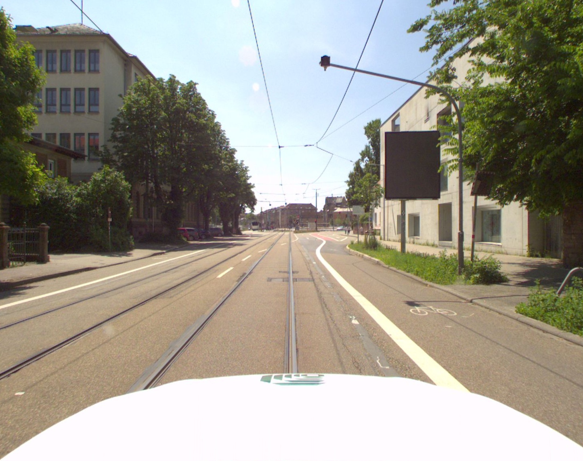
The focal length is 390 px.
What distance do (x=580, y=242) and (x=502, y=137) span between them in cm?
455

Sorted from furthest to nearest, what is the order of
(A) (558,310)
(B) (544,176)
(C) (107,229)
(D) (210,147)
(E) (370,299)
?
(D) (210,147) > (C) (107,229) > (B) (544,176) > (E) (370,299) > (A) (558,310)

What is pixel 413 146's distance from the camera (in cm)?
1787

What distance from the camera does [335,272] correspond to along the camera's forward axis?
13.8 meters

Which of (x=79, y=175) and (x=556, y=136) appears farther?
(x=79, y=175)

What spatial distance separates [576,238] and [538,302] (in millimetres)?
7137

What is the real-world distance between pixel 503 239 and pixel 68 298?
1902 cm

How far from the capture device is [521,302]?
23.8ft

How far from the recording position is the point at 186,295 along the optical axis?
29.2 ft

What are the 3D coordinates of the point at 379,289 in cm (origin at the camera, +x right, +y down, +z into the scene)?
(224, 148, 1008)

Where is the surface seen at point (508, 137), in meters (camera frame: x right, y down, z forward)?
(5.89, -2.47, 10.67)

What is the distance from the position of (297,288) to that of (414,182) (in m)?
10.2

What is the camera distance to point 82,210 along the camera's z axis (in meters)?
23.9

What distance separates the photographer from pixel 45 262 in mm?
17363

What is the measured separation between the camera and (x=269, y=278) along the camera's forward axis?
474 inches

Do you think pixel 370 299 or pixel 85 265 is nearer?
pixel 370 299

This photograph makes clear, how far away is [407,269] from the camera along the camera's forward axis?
549 inches

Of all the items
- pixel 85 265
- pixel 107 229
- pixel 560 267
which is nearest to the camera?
pixel 560 267

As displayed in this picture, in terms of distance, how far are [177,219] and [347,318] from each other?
32.8 metres

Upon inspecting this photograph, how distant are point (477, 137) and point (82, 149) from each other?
38.3 meters

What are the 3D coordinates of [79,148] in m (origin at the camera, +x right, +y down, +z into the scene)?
(-20.25, -7.68, 36.98)

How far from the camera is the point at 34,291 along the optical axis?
10.4 meters

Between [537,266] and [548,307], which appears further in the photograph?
[537,266]
